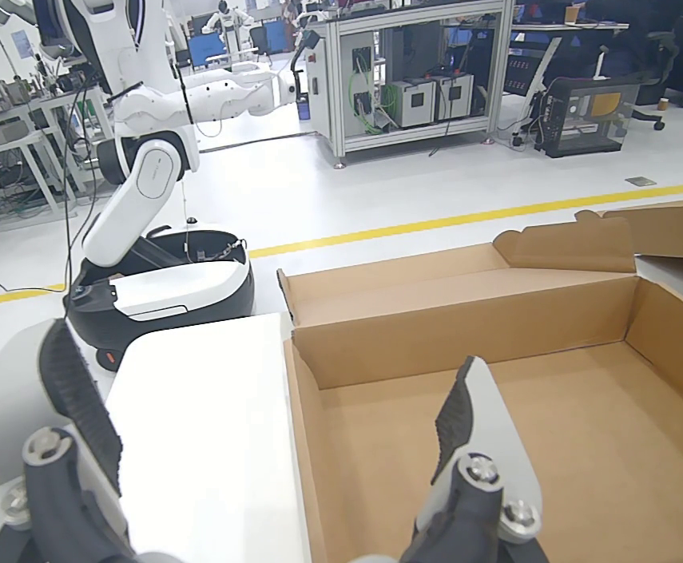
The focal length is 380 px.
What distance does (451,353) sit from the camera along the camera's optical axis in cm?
36.6

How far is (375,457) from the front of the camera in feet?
0.953

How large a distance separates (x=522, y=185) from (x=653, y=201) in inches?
25.15

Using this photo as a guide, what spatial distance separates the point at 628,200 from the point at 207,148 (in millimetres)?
3302

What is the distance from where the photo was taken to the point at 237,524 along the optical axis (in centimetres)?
25.7

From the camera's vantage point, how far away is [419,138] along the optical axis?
122.33 inches

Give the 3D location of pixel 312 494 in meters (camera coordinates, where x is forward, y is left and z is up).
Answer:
(0.201, 0.014, -0.119)

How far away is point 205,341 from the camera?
424mm

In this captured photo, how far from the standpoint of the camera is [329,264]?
75.80 inches

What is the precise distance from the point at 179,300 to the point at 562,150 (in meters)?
2.715

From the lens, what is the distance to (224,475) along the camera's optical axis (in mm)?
290

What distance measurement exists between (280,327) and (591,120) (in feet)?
10.353

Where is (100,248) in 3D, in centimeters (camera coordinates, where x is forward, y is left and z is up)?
(121.0, 82.3, 12.6)

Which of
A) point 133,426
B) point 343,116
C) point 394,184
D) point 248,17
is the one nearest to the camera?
point 133,426

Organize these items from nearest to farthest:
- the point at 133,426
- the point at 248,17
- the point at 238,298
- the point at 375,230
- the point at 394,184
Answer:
the point at 133,426
the point at 238,298
the point at 375,230
the point at 394,184
the point at 248,17

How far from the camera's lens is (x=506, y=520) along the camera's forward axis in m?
0.078

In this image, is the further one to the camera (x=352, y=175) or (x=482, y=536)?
(x=352, y=175)

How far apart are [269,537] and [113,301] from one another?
1180mm

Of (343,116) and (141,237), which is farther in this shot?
(343,116)

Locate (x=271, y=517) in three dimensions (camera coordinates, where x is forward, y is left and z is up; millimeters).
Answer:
(264, 50, -178)

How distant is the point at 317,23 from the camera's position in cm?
261.7

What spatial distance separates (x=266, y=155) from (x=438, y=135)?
1379 millimetres

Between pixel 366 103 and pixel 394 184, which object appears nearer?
pixel 394 184
